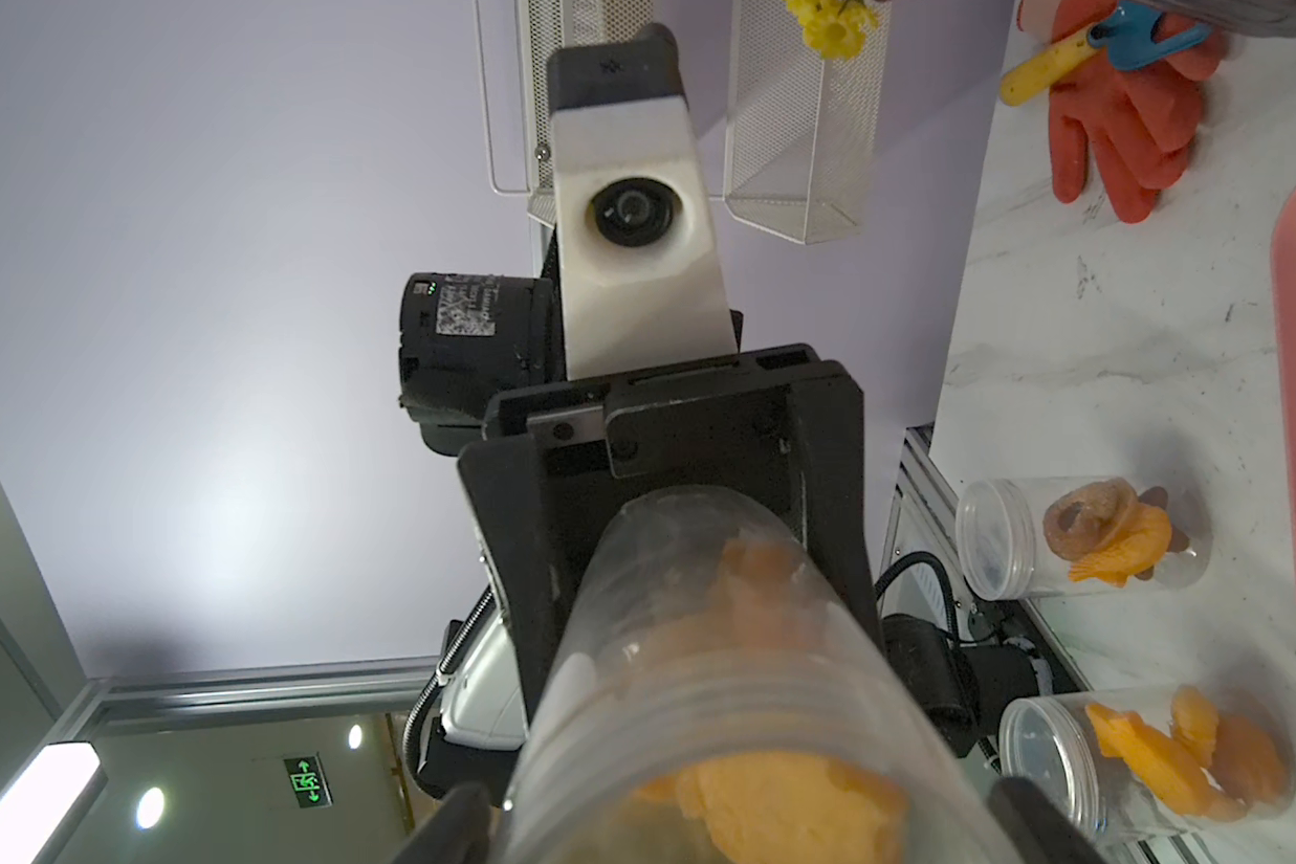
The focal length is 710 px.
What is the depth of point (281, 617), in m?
0.805
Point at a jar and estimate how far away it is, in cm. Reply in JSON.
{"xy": [1045, 530], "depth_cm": 39.2}
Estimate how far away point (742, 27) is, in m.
0.579
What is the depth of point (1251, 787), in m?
0.349
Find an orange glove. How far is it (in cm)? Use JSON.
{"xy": [1128, 111], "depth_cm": 42.6}
